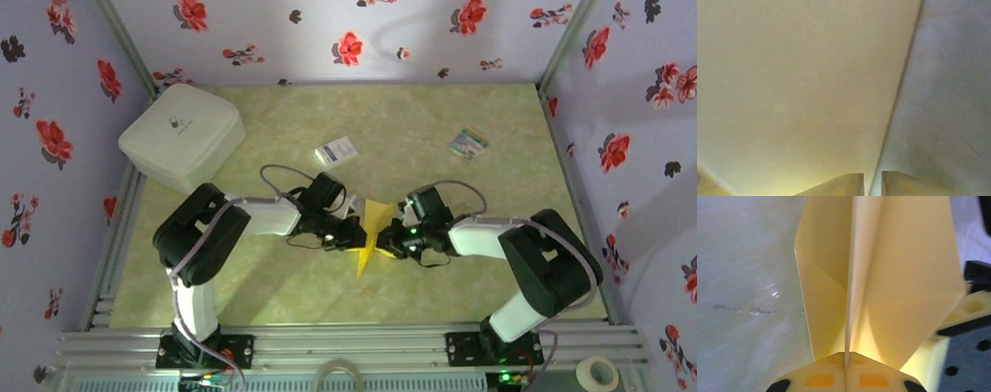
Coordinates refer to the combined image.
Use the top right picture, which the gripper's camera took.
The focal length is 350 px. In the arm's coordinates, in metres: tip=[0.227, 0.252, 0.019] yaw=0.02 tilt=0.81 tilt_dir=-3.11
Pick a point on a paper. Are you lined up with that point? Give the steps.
Paper: at (802, 19)
Where the gripper would land if lowered vertically: (892, 173)
Error right in the picture ~ -0.013 m
Error up in the picture ~ 0.047 m
Picture right, in the arm's axes = (cos(yaw), sin(yaw)) = (cos(0.02), sin(0.02)) = (1.000, 0.020)
Picture up, in the arm's axes = (-sin(yaw), cos(yaw)) = (-0.020, 1.000)
Move = error right * picture right + error up * picture up = -0.013 * (1.000, 0.020) + 0.047 * (-0.020, 1.000) = (-0.014, 0.047) m
New position = tip + move = (0.227, 0.252) + (-0.014, 0.047) = (0.213, 0.299) m
Distance to move = sqrt((-0.014)**2 + 0.047**2) = 0.049 m
Lined up (within 0.02 m)? 0.049 >= 0.02, so no
